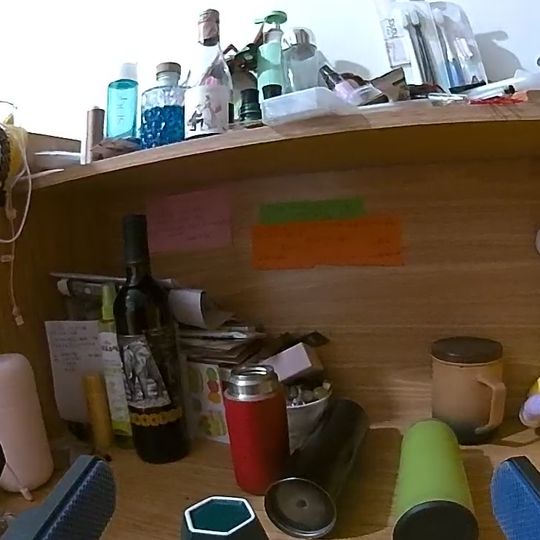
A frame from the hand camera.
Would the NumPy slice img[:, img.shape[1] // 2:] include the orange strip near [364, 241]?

yes

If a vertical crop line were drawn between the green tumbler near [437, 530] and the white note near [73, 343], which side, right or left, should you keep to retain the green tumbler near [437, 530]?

right

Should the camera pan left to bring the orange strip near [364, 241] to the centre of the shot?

no

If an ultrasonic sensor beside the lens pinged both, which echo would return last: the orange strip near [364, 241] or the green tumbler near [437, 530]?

the orange strip

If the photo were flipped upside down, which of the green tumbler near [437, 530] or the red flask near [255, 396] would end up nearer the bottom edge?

the red flask

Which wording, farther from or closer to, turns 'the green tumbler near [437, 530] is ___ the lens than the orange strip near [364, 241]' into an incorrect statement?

farther from

